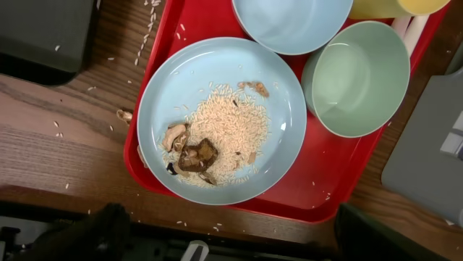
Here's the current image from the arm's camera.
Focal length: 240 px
- the yellow cup seen at <360, 13> camera depth: 24 centimetres.
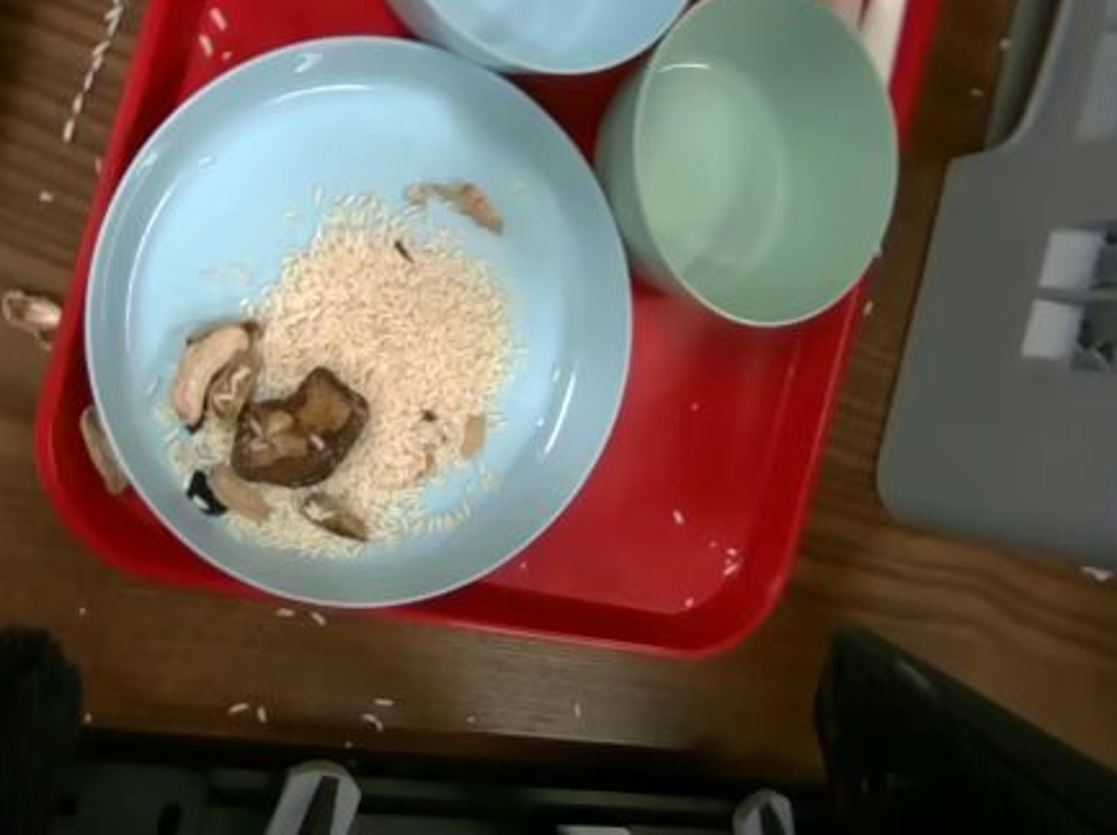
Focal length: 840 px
- the red tray seen at <643, 581> camera depth: 34 centimetres.
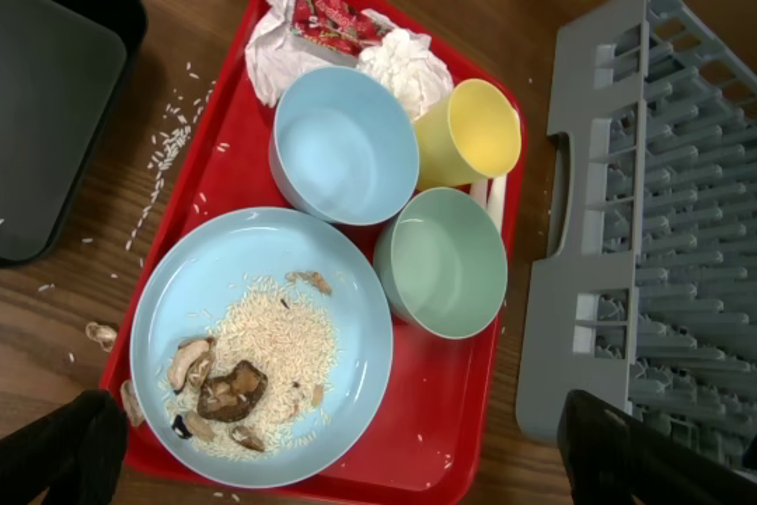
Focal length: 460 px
- the blue bowl seen at <344, 155> camera depth: 38 centimetres.
